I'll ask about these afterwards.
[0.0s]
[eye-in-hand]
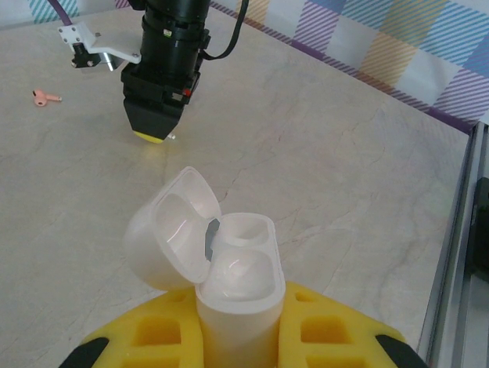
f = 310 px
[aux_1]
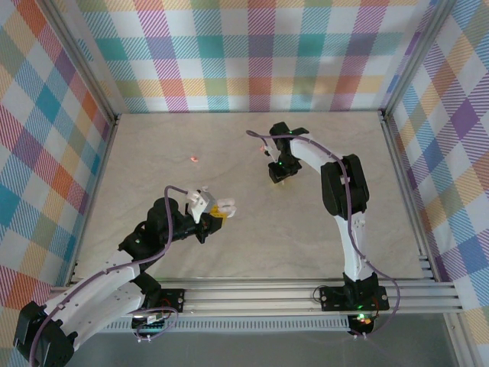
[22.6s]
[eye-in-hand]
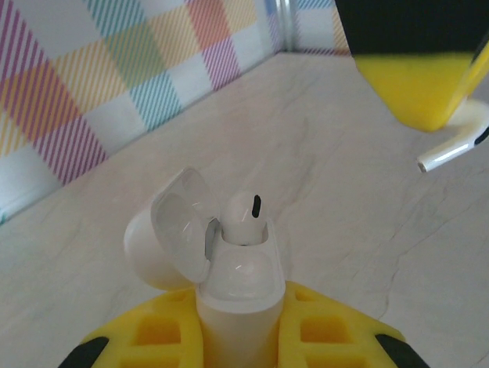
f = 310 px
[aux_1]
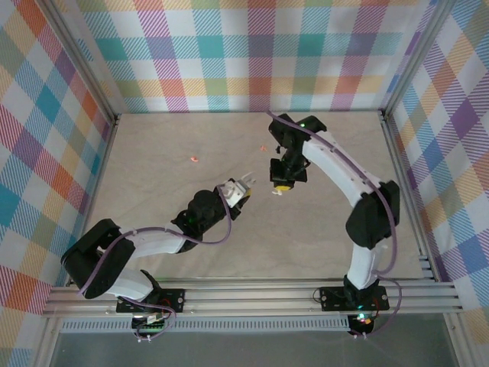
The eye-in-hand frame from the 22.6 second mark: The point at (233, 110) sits 21.8 inches from the camera.
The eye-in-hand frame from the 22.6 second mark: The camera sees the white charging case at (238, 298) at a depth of 2.6 inches.
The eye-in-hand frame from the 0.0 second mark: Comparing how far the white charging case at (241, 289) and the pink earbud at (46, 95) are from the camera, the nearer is the white charging case.
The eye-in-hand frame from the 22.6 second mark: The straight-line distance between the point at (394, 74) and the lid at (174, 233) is 3.4 inches.
